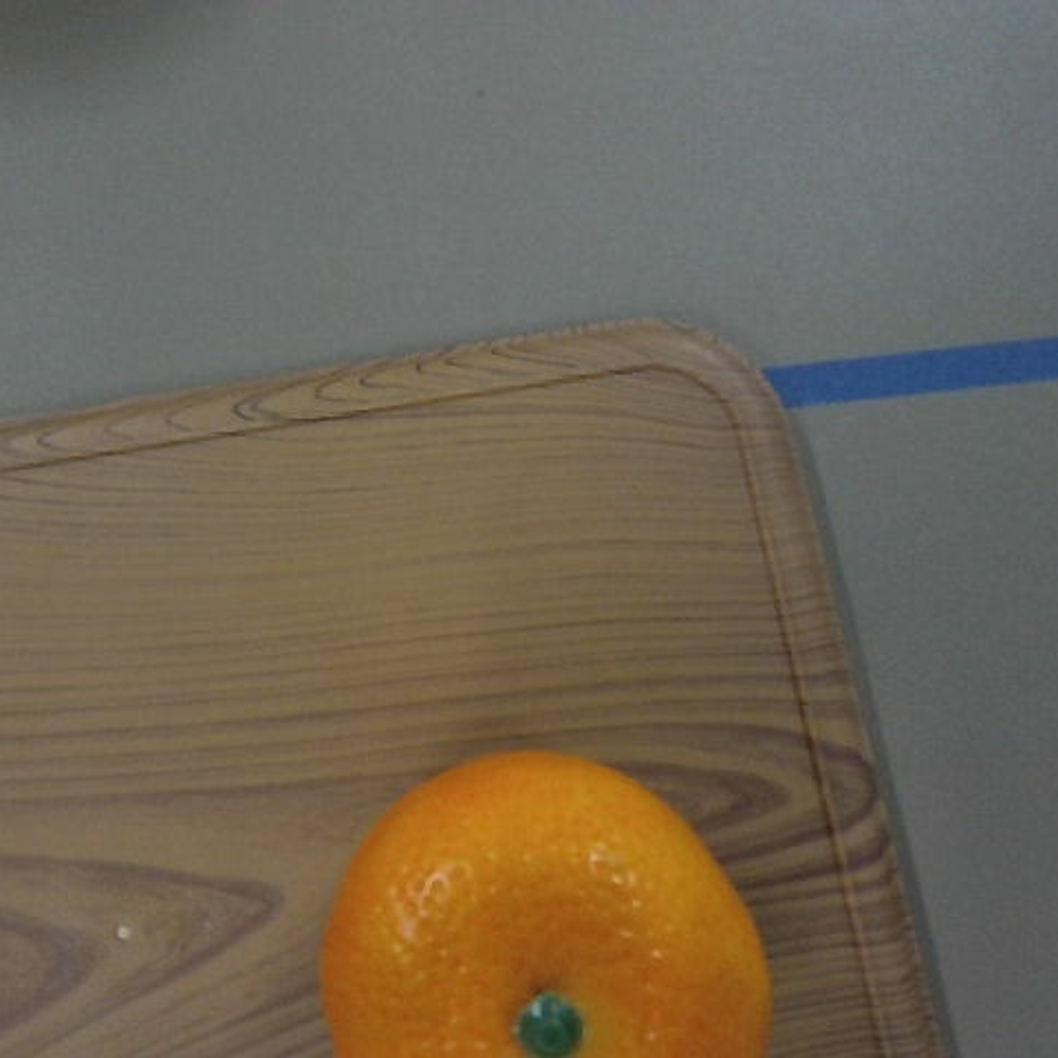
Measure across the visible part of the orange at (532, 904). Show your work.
True size ≈ 6.4 cm
Opposite edges: (336, 904), (743, 904)
Size in the image = 743 − 336 = 407 px
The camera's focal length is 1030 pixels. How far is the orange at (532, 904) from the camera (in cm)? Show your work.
Depth = focal length × true size / size in the image = 1030 × 6.4 / 407 = 16.2 cm
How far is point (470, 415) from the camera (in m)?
0.22
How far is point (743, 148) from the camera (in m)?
0.24
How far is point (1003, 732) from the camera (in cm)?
21.6
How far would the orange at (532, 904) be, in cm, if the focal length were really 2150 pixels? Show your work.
Depth = focal length × true size / size in the image = 2150 × 6.4 / 407 = 33.8 cm
